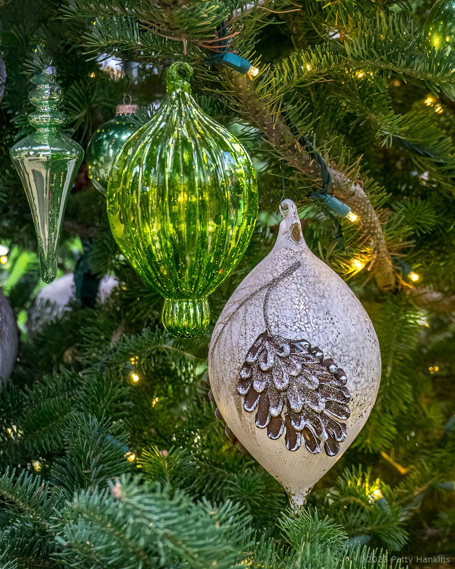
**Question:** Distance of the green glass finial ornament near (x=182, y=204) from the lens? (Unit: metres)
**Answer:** 0.545 m.

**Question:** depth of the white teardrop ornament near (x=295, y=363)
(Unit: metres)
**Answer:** 0.585 m.

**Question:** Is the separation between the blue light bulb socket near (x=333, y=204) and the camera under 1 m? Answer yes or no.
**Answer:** Yes.

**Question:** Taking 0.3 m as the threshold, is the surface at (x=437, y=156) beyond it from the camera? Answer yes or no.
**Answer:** Yes.

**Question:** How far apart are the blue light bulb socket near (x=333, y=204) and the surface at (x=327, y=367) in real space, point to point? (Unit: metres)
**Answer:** 0.128 m.

